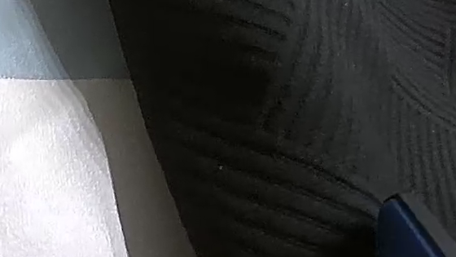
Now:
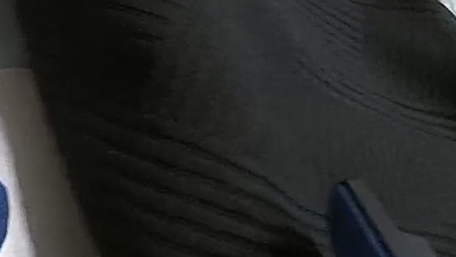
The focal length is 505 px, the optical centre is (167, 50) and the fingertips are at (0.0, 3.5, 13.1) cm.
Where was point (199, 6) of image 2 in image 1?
[302, 21]
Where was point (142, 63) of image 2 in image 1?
[256, 78]
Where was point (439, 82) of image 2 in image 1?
out of view
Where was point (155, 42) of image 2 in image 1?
[272, 60]
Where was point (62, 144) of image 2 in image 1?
[163, 159]
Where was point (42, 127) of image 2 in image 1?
[145, 142]
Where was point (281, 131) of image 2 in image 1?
[382, 150]
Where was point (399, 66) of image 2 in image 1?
out of view
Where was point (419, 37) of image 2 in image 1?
out of view
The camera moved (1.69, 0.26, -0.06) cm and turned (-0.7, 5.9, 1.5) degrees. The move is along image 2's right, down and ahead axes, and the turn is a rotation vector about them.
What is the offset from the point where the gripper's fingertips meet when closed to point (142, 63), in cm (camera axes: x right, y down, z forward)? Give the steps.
Same point in image 1: (256, 78)
Lens distortion: small
With the camera's turn undone = (256, 78) rotated by (0.7, -5.9, -1.5) degrees = (204, 70)
Shift in x = 204 - 142 = 62 px
Pixels from centre = 204 - 167 = 37 px
Depth = (focal length * move right - pixels from centre * move ahead) / shift = (505 * 1.69 - 37 * (-0.06)) / 62 = (853.45 - (-2.22)) / 62 = 855.67 / 62 = 13.8 cm
Right of the camera = (x - centre x) * depth / focal length = (142 - 167) * 13.8 / 505 = -0.7 cm
Down from the camera = (y - centre y) * depth / focal length = (63 - 50) * 13.8 / 505 = 0.4 cm
Offset = (right, down, depth) - fingertips = (-0.7, 0.4, 13.8) - (0.0, 3.5, 13.1) = (-0.7, -3.1, 0.7) cm
Between the fingers? no
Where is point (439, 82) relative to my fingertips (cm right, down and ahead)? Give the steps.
Same point in image 1: out of view, so can't triangulate
Estimated depth ≈ 21.2 cm
Right of the camera ≈ 12.8 cm
Down from the camera ≈ 1.5 cm
Offset = (right, down, depth) - fingertips = (12.8, 1.5, 21.2) - (0.0, 3.5, 13.1) = (12.8, -2.0, 8.1) cm
Between the fingers? no
